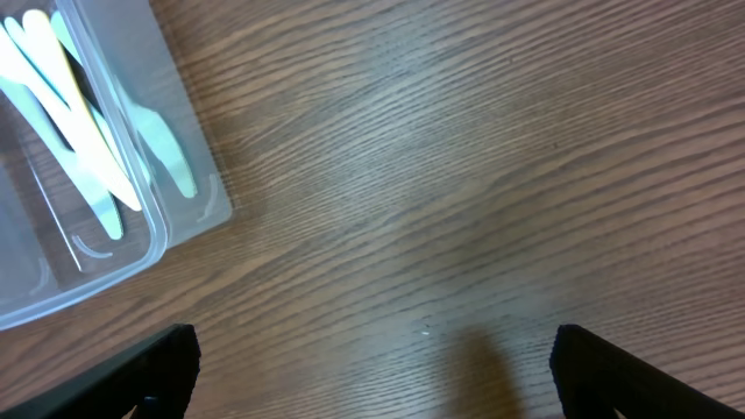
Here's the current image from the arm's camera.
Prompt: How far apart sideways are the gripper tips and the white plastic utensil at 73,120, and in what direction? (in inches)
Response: left: 9.3 inches

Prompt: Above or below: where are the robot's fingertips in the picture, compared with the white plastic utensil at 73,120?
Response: below

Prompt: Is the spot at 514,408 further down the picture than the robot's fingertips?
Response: yes

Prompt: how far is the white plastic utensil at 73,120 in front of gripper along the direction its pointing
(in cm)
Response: about 22.5 centimetres

